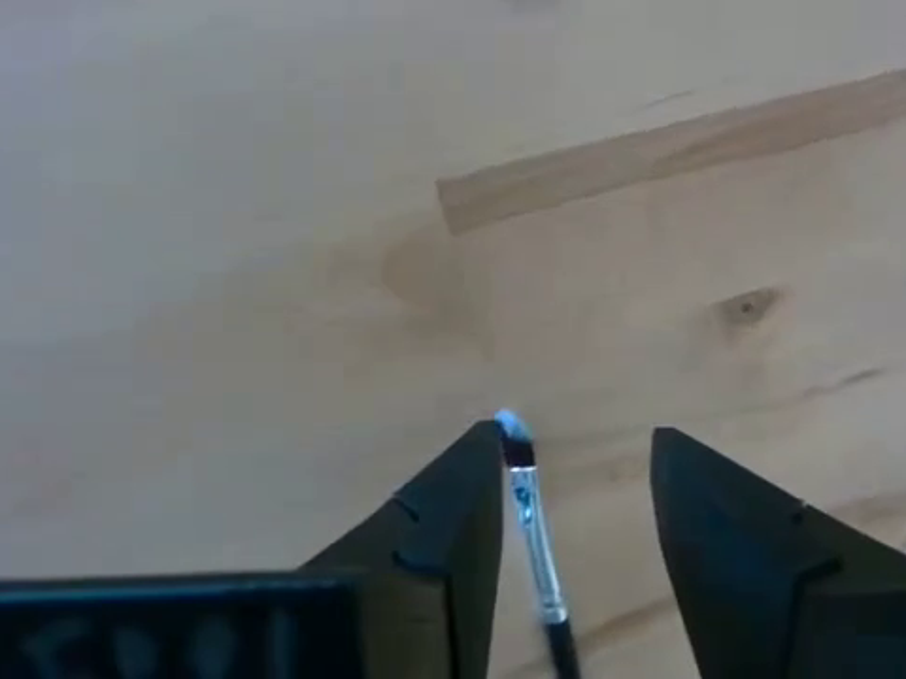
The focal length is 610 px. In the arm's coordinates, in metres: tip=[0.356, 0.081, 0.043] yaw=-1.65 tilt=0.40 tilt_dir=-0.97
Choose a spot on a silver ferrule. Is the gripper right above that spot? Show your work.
Silver ferrule: at (521, 474)
Spot straight below the gripper: (531, 415)
Error right in the picture ≈ -0.002 m
Error up in the picture ≈ -0.014 m
Picture right, in the arm's axes = (cos(yaw), sin(yaw)) = (cos(-1.65), sin(-1.65)) = (-0.079, -0.997)
Picture up, in the arm's axes = (-sin(yaw), cos(yaw)) = (0.997, -0.079)
Move = error right × picture right + error up × picture up = -0.002 × (-0.079, -0.997) + (-0.014) × (0.997, -0.079) = (-0.014, 0.003) m
Target = tip + move = (0.356, 0.081) + (-0.014, 0.003) = (0.342, 0.084) m
Length of the move = √((-0.014)² + 0.003²) = 0.014 m
Lined up (within 0.02 m)? 0.014 < 0.02, so yes
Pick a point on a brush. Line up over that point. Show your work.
Brush: at (548, 596)
Spot straight below the gripper: (531, 415)
Error right in the picture ≈ 0.005 m
Error up in the picture ≈ -0.046 m
Picture right, in the arm's axes = (cos(yaw), sin(yaw)) = (cos(-1.65), sin(-1.65)) = (-0.079, -0.997)
Picture up, in the arm's axes = (-sin(yaw), cos(yaw)) = (0.997, -0.079)
Move = error right × picture right + error up × picture up = 0.005 × (-0.079, -0.997) + (-0.046) × (0.997, -0.079) = (-0.046, -0.001) m
Target = tip + move = (0.356, 0.081) + (-0.046, -0.001) = (0.310, 0.080) m
Length of the move = √((-0.046)² + (-0.001)²) = 0.046 m
Lined up before the move (within 0.02 m)? 0.046 ≥ 0.02, so no
